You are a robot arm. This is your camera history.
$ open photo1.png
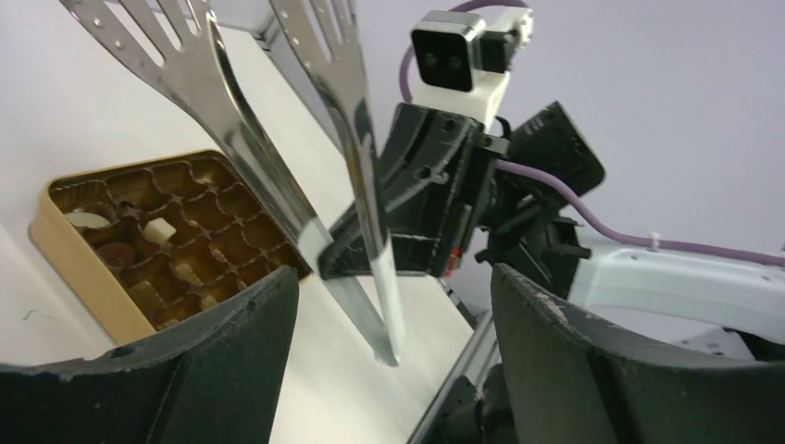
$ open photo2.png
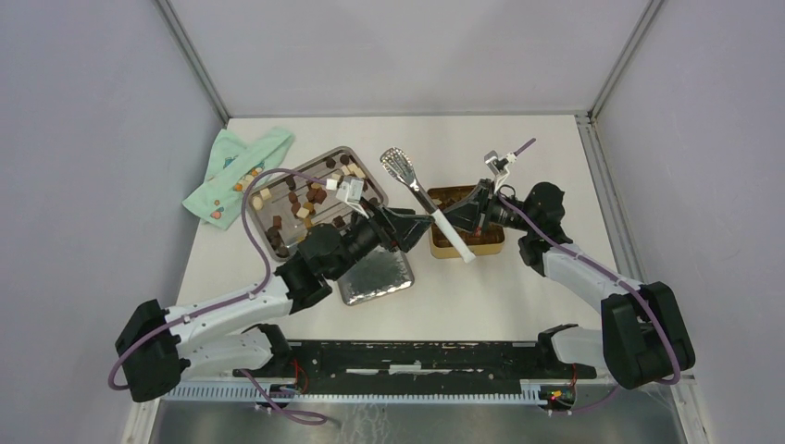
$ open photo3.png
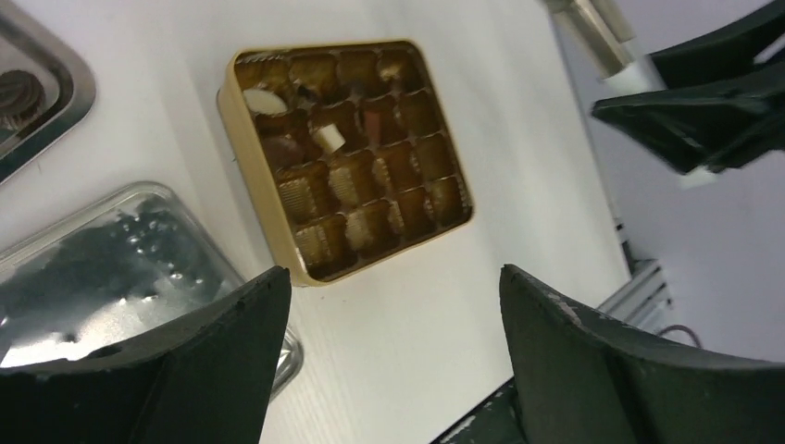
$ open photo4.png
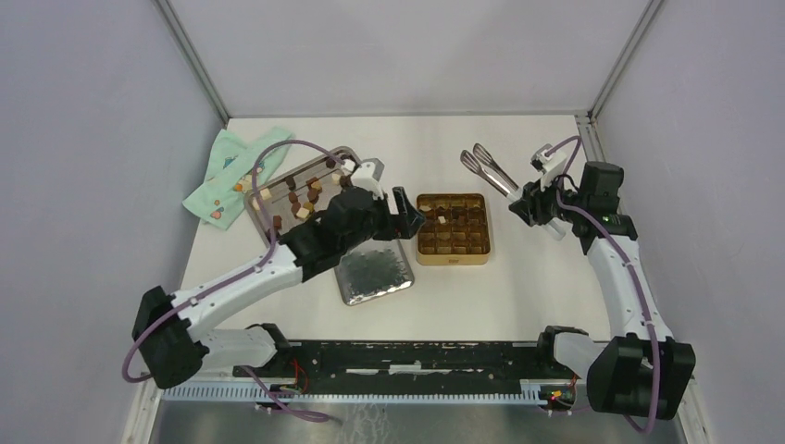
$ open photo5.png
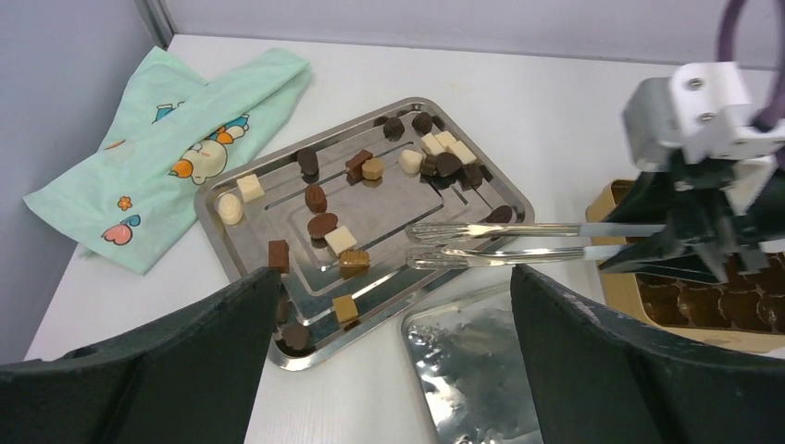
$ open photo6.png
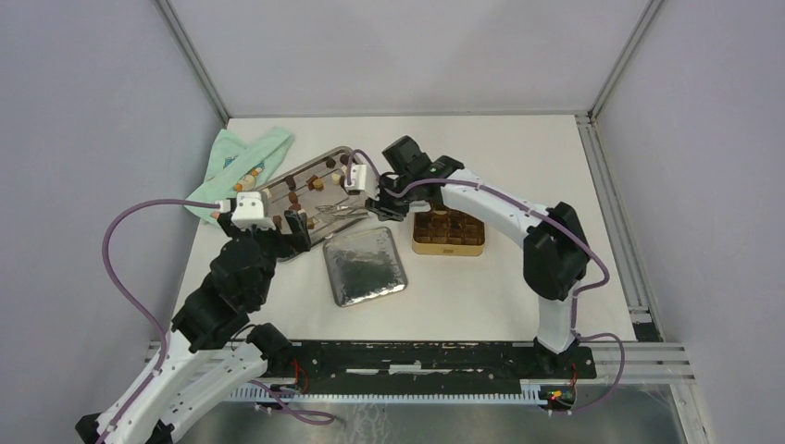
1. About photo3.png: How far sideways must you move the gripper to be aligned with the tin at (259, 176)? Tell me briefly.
9.9 cm to the left or so.
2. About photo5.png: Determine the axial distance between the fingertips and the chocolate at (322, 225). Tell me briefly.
20.6 cm in the pointing direction.
